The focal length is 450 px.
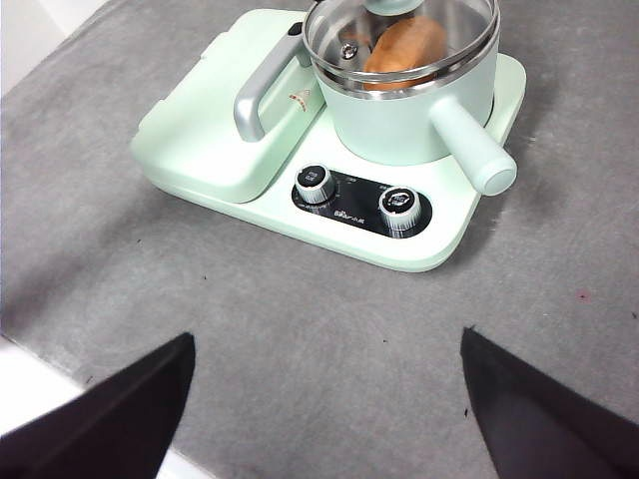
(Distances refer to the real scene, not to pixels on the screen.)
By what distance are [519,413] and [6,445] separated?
9.2 cm

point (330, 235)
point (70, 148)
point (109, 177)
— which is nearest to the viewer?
point (330, 235)

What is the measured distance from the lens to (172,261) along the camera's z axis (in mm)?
494

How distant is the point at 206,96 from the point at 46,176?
0.31 meters

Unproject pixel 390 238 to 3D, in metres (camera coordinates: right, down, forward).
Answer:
(0.053, 0.000, 0.376)

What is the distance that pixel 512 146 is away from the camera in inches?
18.17

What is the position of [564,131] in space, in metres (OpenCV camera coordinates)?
(0.238, -0.108, 0.455)

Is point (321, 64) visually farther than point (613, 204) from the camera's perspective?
No

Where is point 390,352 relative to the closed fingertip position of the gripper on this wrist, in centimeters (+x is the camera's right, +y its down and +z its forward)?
(5.2, 6.7, 25.6)

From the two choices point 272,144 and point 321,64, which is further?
point 272,144

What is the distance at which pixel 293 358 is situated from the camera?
0.40m

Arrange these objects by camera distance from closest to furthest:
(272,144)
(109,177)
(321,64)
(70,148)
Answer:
(321,64) < (272,144) < (109,177) < (70,148)

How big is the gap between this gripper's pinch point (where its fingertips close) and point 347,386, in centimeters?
26.7

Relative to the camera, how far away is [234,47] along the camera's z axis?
53.1 cm

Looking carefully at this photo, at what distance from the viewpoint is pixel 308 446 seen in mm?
356

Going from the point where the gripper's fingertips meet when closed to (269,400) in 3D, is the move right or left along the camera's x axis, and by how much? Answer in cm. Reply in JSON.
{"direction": "left", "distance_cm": 5.1}

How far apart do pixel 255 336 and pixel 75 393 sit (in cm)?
18.4

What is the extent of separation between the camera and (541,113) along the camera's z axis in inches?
18.68

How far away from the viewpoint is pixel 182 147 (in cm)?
45.7

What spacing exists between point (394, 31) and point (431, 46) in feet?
0.11

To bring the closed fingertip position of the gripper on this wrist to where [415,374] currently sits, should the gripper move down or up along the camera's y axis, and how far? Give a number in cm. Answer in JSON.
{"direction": "down", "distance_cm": 8.1}

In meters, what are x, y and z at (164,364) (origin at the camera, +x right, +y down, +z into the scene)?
(-0.037, 0.029, 0.102)

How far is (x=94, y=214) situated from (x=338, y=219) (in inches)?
13.65

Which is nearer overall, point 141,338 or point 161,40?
point 141,338

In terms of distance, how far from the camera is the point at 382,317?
0.40 m

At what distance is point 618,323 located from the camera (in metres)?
0.35

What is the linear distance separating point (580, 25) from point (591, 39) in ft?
0.10
